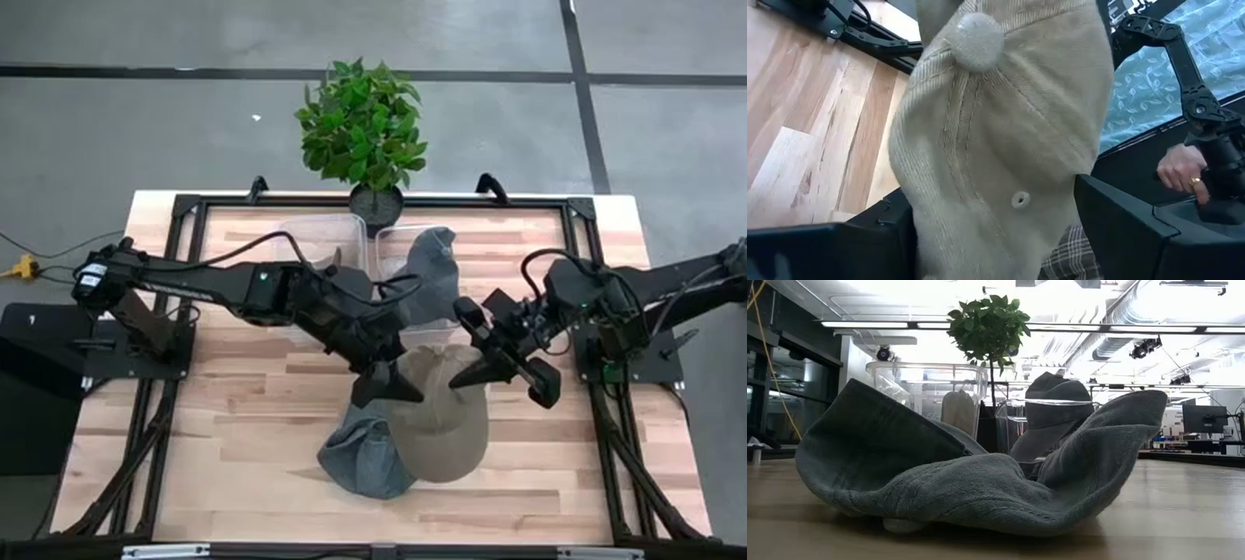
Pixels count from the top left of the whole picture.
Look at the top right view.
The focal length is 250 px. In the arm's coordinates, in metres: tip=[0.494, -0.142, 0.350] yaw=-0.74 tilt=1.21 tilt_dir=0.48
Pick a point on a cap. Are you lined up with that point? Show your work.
Cap: pixel (1004, 132)
Where the gripper would land if lowered straight down: (1021, 186)
Error right in the picture ≈ -0.026 m
Error up in the picture ≈ 0.003 m
Picture right, in the arm's axes = (cos(yaw), sin(yaw)) = (cos(-0.74), sin(-0.74)) = (0.738, -0.674)
Picture up, in the arm's axes = (-sin(yaw), cos(yaw)) = (0.674, 0.738)
Move = error right × picture right + error up × picture up = -0.026 × (0.738, -0.674) + 0.003 × (0.674, 0.738) = (-0.017, 0.020) m
Goal = tip + move = (0.494, -0.142) + (-0.017, 0.020) = (0.477, -0.122) m
Length of the move = √((-0.017)² + 0.020²) = 0.026 m
Lined up (within 0.02 m)? 0.026 ≥ 0.02, so no
